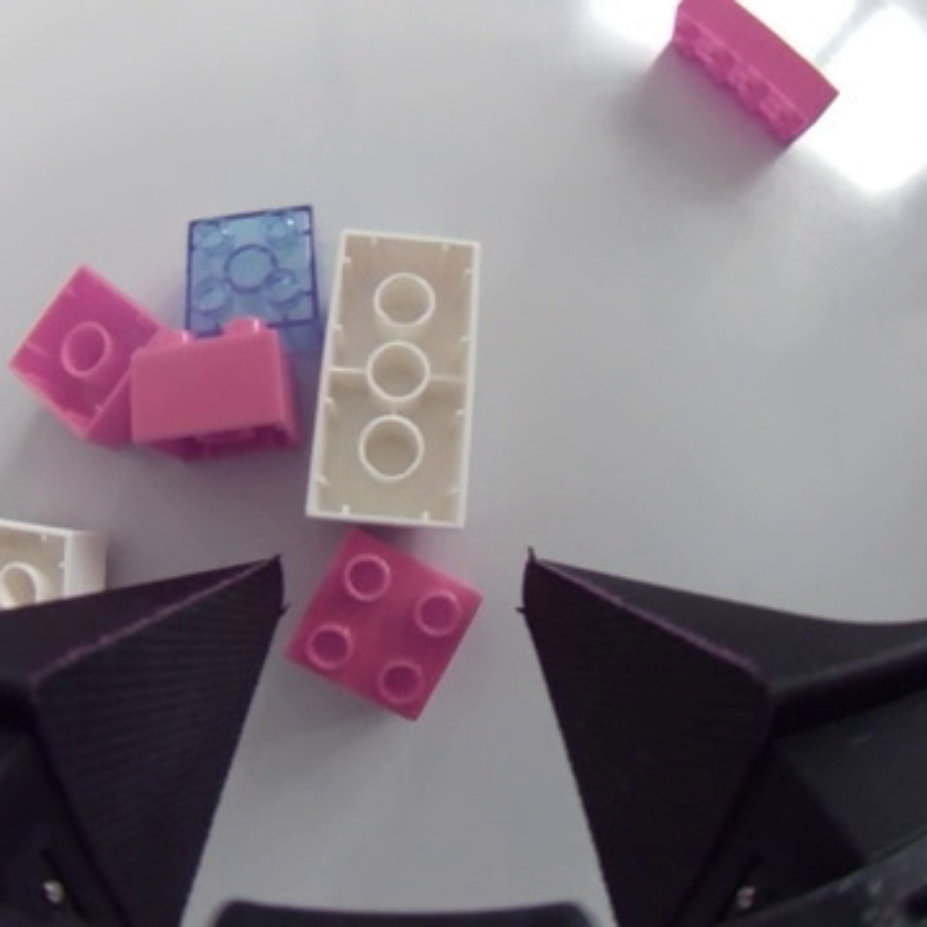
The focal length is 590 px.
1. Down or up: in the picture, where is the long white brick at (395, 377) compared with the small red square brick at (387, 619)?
up
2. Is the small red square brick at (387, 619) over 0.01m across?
yep
